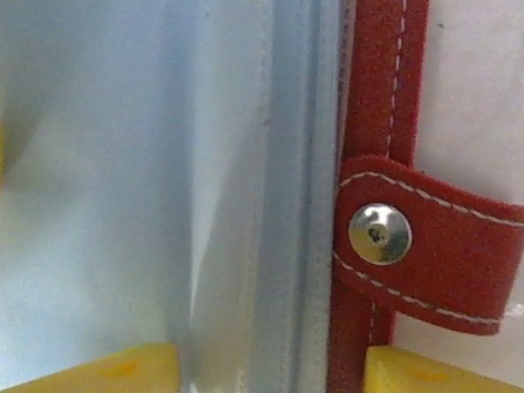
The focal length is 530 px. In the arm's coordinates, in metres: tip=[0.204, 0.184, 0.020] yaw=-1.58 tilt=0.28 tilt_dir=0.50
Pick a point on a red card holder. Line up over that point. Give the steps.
Red card holder: pixel (453, 277)
Going straight down, the gripper lands at: (271, 369)
Offset right in the picture ≈ 0.028 m
Offset up in the picture ≈ 0.021 m
Picture right, in the arm's axes = (cos(yaw), sin(yaw)) = (cos(-1.58), sin(-1.58)) = (-0.009, -1.000)
Picture up, in the arm's axes = (-sin(yaw), cos(yaw)) = (1.000, -0.009)
Move = offset right · picture right + offset up · picture up = 0.028 · (-0.009, -1.000) + 0.021 · (1.000, -0.009) = (0.021, -0.028) m
Goal = tip + move = (0.204, 0.184) + (0.021, -0.028) = (0.225, 0.156) m
Length of the move = √(0.021² + (-0.028)²) = 0.035 m
Already lined up (within 0.02 m)? 0.035 ≥ 0.02, so no
